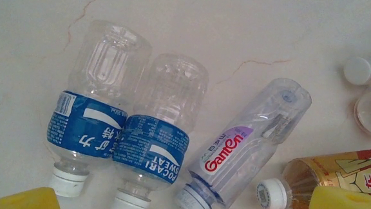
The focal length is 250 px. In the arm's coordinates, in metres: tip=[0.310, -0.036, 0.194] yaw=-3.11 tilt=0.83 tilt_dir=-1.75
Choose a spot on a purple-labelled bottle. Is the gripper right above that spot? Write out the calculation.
Purple-labelled bottle: at (244, 145)
Going straight down, the gripper lands at: (150, 201)
Gap right in the image ~ 0.087 m
Gap up in the image ~ 0.048 m
Image right, in the arm's axes = (cos(yaw), sin(yaw)) = (cos(-3.11), sin(-3.11)) = (-1.000, -0.032)
Image up, in the arm's axes = (-sin(yaw), cos(yaw)) = (0.032, -1.000)
Move = gap right * image right + gap up * image up = 0.087 * (-1.000, -0.032) + 0.048 * (0.032, -1.000) = (-0.085, -0.051) m
Target = tip + move = (0.310, -0.036) + (-0.085, -0.051) = (0.225, -0.087) m
Distance to move = sqrt((-0.085)**2 + (-0.051)**2) = 0.099 m
Lined up (within 0.02 m)? 0.099 >= 0.02, so no
